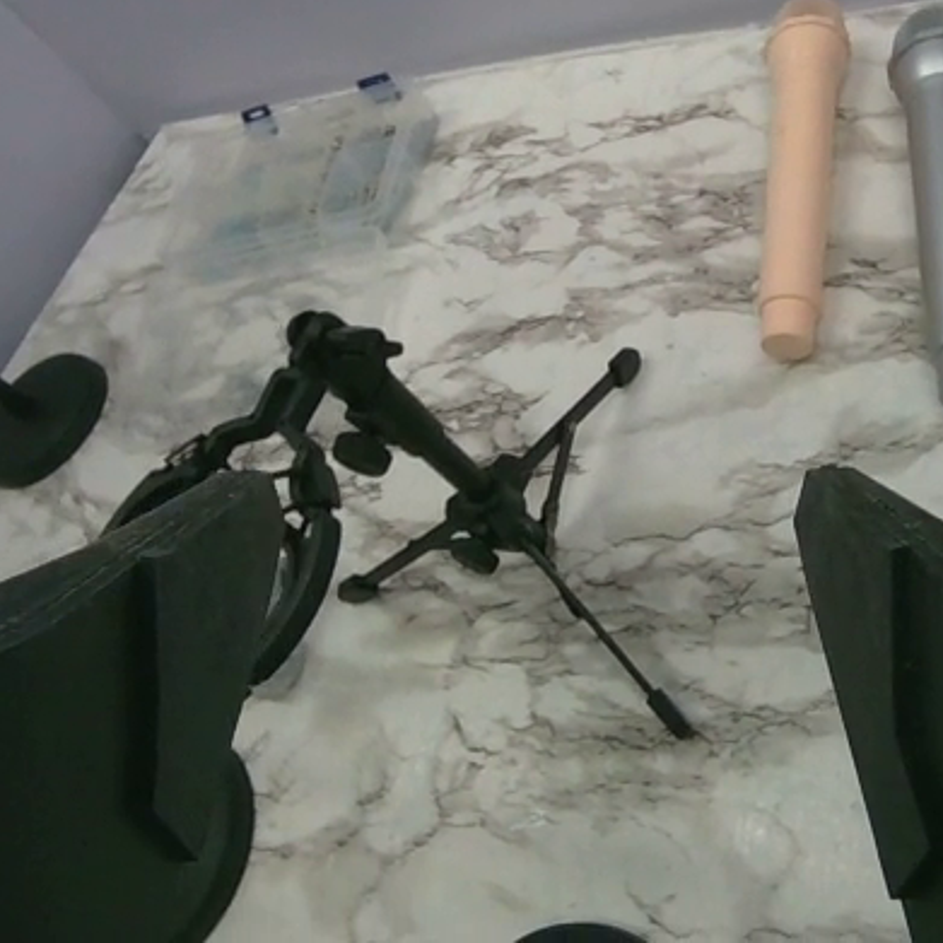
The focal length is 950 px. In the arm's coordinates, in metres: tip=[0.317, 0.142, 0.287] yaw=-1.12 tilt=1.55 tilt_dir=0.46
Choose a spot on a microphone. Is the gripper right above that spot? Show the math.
Microphone: at (936, 51)
Going straight down, the gripper lands at: (849, 845)
Gap right in the image: about 0.122 m
Gap up in the image: about 0.353 m
Image right, in the arm's axes = (cos(yaw), sin(yaw)) = (cos(-1.12), sin(-1.12)) = (0.436, -0.900)
Image up, in the arm's axes = (-sin(yaw), cos(yaw)) = (0.900, 0.436)
Move = gap right * image right + gap up * image up = 0.122 * (0.436, -0.900) + 0.353 * (0.900, 0.436) = (0.371, 0.044) m
New position = tip + move = (0.317, 0.142) + (0.371, 0.044) = (0.688, 0.186) m
Distance to move = sqrt(0.371^2 + 0.044^2) = 0.374 m
Lined up (within 0.02 m)? 0.374 >= 0.02, so no
